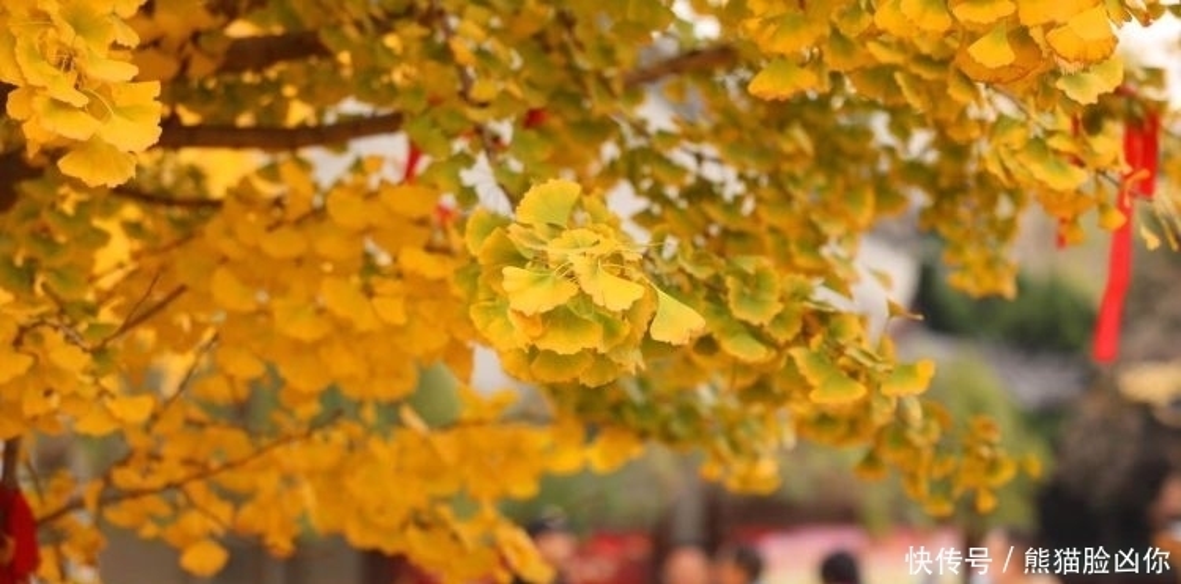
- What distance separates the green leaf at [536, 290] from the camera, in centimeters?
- ~160.4 centimeters
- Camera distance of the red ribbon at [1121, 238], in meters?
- ~2.464 meters
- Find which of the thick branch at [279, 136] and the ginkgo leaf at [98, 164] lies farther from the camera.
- the thick branch
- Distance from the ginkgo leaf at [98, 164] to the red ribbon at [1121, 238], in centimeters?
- ~122.8 centimeters
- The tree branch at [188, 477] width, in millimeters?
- ~11 millimeters
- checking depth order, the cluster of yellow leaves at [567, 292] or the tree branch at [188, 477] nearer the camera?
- the cluster of yellow leaves
